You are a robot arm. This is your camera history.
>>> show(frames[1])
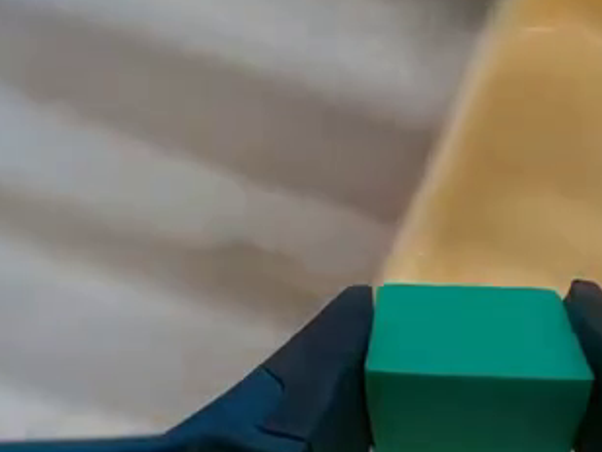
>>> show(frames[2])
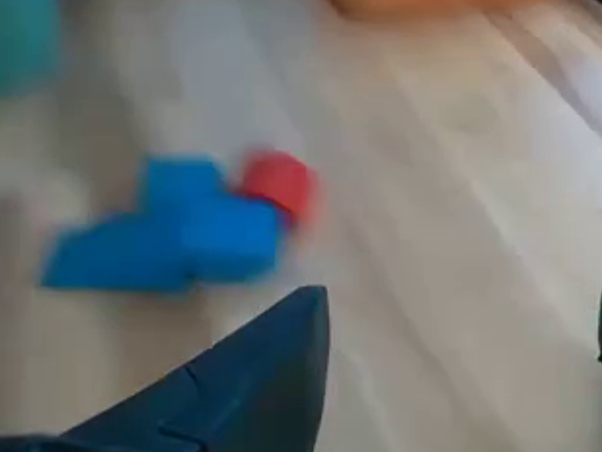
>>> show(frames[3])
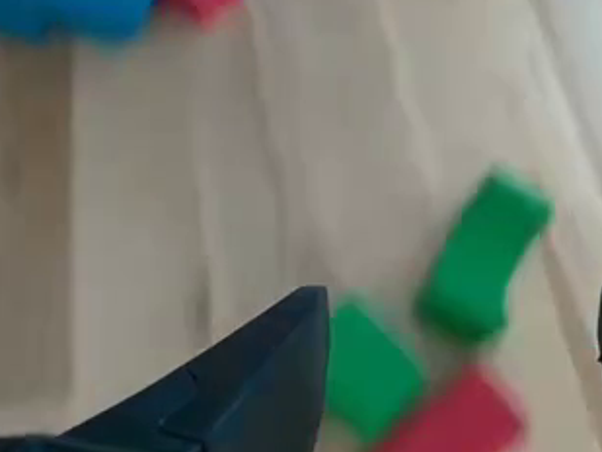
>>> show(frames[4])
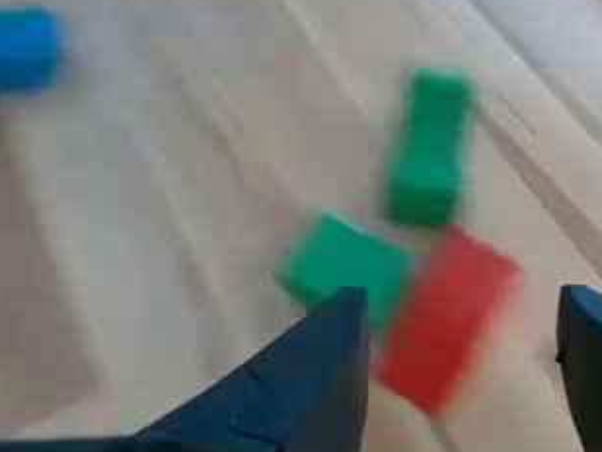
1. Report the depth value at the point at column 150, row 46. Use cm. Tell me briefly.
I'd estimate 30.5 cm.
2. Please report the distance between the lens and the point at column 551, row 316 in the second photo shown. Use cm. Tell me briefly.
25.2 cm, roughly.
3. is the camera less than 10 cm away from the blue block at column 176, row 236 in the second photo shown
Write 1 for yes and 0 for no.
0
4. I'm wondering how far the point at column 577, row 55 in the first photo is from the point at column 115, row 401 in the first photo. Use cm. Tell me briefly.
About 18.8 cm, straight-line.
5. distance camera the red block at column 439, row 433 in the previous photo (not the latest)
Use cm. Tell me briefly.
That's 20.3 cm.
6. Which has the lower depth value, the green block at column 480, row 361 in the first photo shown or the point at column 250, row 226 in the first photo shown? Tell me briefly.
That's the green block at column 480, row 361 in the first photo shown.
